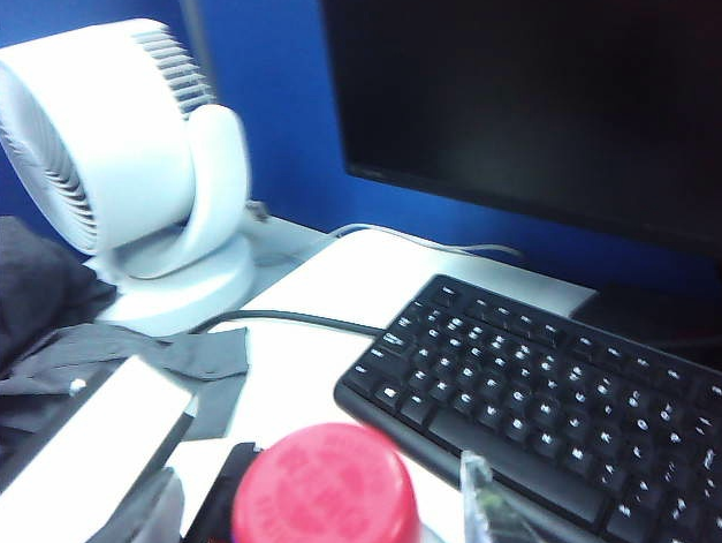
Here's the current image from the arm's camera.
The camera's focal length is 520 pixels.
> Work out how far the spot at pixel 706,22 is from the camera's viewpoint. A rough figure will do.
Around 23 cm
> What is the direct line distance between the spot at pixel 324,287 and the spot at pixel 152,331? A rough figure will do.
Around 17 cm
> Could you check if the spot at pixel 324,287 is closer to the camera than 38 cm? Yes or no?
No
